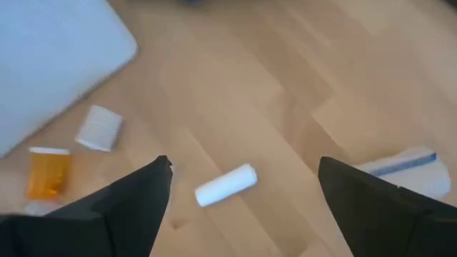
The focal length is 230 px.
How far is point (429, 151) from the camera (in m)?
0.238
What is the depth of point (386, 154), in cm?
28.1
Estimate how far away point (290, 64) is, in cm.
32.4
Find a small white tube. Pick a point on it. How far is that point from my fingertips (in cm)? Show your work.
Where the fingertips would meet: at (250, 166), depth ≈ 10.9 cm
Small white tube: at (226, 184), depth ≈ 28.4 cm
Forward = object depth - fingertip depth = 28.4 - 10.9 = 17.5 cm
Right of the fingertips ≈ -1.3 cm
Down from the fingertips ≈ 5.2 cm
Straight-line distance = √(forward² + right² + down²) = √(17.5² + (-1.3)² + 5.2²) = 18.3 cm
